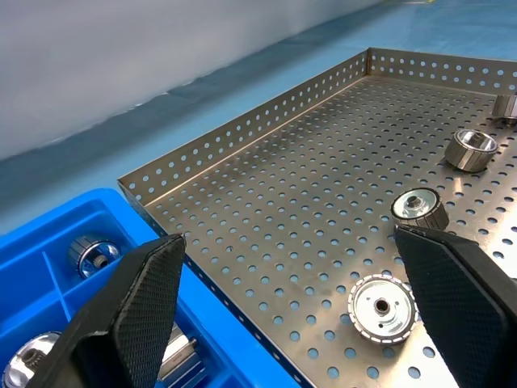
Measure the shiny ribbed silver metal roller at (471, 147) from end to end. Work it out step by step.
Actual size ~ 4.1 cm
Edge pixels: (460, 168), (482, 131)
Apparent size = sqrt((482 - 460)**2 + (168 - 131)**2) = 43 px
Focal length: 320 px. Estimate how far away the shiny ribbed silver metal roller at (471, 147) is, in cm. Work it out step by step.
Distance from the camera = focal length * actual size / apparent size = 320 * 4.1 / 43 = 30.5 cm
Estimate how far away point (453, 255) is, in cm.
7.6
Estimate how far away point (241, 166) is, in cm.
37.9
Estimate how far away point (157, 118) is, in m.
0.524
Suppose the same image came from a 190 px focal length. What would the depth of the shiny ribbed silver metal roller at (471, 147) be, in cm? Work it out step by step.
Distance from the camera = focal length * actual size / apparent size = 190 * 4.1 / 43 = 18.1 cm
